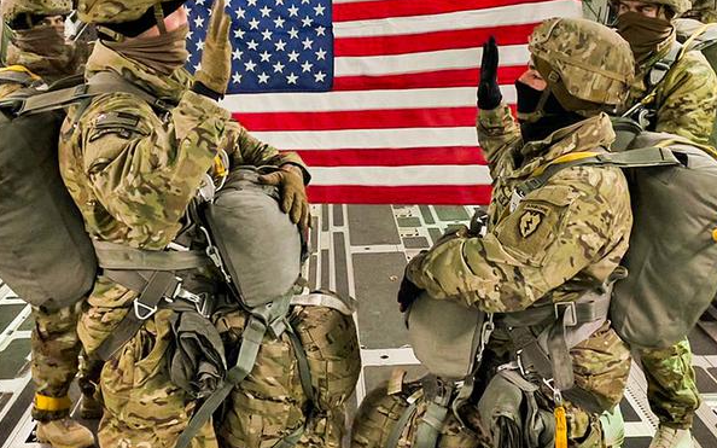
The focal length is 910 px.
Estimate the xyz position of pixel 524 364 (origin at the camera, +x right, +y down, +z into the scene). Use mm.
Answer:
(485, 409, 2645)

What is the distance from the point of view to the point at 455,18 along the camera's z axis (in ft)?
12.0

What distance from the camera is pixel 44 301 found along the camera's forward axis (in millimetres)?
2919

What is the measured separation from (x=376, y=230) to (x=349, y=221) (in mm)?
322

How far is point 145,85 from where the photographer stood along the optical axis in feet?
8.25

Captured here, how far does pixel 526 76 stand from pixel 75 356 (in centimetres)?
259

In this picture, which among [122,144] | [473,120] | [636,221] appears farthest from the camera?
[473,120]

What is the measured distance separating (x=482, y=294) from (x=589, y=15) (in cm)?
1078

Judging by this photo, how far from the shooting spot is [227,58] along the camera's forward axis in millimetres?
2696

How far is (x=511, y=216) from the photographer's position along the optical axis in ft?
7.91

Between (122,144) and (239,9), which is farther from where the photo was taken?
(239,9)

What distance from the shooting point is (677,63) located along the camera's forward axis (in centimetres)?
374

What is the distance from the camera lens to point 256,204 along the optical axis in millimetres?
2661

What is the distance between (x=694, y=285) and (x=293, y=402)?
1.25m

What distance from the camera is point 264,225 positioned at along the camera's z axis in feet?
8.71

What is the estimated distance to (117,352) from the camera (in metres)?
2.66

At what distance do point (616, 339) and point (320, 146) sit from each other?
1.63 meters

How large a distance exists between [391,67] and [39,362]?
207cm

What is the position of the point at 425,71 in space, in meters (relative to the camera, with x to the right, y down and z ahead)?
(0.28, -0.63, 3.76)

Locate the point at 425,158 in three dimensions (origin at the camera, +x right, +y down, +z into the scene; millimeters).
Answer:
(281, -272, 3807)

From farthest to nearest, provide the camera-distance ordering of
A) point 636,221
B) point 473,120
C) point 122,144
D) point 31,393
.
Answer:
1. point 31,393
2. point 473,120
3. point 636,221
4. point 122,144

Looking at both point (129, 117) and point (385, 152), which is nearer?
point (129, 117)

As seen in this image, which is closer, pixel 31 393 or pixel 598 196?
pixel 598 196
